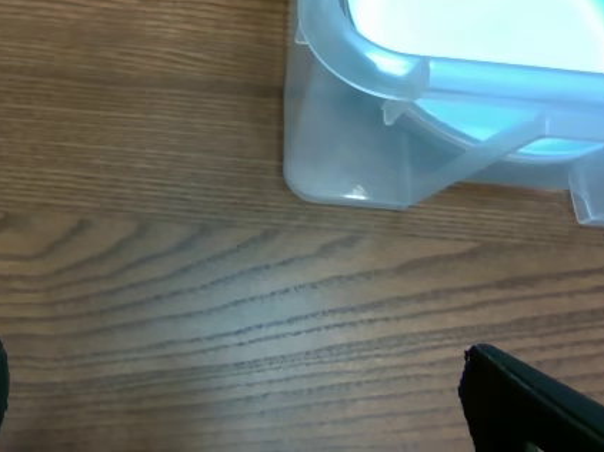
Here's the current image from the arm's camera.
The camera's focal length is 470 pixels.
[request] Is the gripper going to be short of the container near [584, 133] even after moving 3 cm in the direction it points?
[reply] yes
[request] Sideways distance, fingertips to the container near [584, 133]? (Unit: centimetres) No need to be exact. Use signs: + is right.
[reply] +11
